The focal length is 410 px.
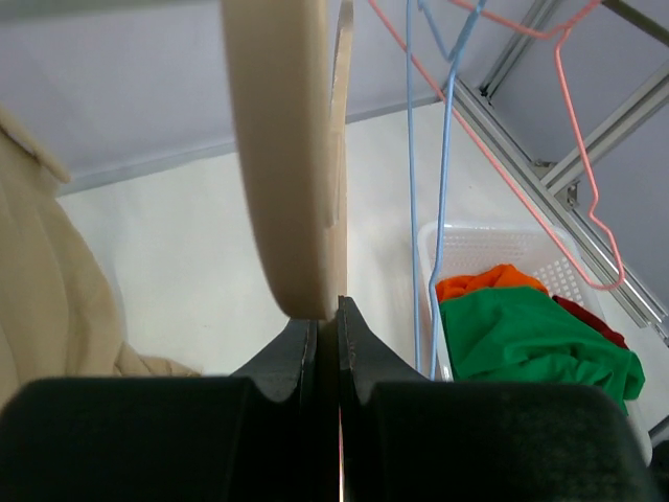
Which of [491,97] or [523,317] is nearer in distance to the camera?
[523,317]

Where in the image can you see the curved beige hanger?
(283, 157)

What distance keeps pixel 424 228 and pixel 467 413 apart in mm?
570

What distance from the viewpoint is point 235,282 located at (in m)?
0.60

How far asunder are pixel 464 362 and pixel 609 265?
41.9 centimetres

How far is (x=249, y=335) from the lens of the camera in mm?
572

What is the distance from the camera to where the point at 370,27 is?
648 mm

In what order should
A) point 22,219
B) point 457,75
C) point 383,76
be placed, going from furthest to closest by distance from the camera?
point 457,75, point 383,76, point 22,219

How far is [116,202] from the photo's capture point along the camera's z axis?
2.045 ft

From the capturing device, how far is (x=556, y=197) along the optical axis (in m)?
0.76

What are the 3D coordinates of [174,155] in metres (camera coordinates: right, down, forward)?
(-0.274, -0.168, 0.685)

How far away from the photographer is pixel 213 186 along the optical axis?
670 mm

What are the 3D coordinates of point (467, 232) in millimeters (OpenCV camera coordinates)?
(197, -33, 609)

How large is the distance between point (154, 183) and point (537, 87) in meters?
0.78

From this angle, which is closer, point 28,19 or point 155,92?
point 28,19

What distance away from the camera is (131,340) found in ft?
1.76

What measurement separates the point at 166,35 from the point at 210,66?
77 millimetres

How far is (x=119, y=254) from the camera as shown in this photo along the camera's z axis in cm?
58.7
